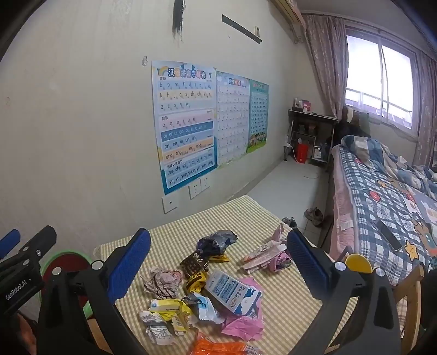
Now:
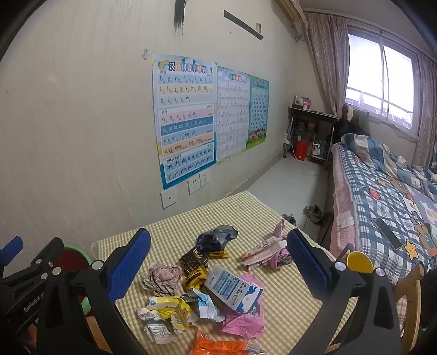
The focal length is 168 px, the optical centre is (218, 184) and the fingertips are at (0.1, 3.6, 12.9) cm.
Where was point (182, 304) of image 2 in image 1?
[182, 306]
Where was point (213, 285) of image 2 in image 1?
[213, 288]
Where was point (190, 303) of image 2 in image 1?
[190, 306]
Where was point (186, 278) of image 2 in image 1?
[187, 282]
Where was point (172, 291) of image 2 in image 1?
[173, 294]
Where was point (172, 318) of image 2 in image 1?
[173, 320]
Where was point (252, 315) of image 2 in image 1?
[250, 317]
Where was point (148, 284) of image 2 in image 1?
[150, 288]
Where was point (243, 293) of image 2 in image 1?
[242, 296]
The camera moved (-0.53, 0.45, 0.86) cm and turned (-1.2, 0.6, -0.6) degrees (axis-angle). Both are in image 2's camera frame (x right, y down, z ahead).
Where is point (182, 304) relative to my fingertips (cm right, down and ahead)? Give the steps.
Match in image 1: (182, 306)
Lens distortion: too large to triangulate
Estimated depth: about 23.7 cm
Right of the camera: about -6.5 cm
Down from the camera: about 21.2 cm
Offset = (right, down, depth) - fingertips = (-6.5, 21.2, 23.7) - (0.1, 3.6, 12.9) = (-6.6, 17.6, 10.8) cm
Is that point where the fingertips would close? no
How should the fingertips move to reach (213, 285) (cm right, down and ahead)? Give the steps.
Match in image 1: (213, 288)
Lens distortion: too large to triangulate
Estimated depth: about 27.4 cm
Right of the camera: about -1.0 cm
Down from the camera: about 18.9 cm
Offset = (right, down, depth) - fingertips = (-1.0, 18.9, 27.4) - (0.1, 3.6, 12.9) = (-1.1, 15.3, 14.5) cm
Is that point where the fingertips would close? no
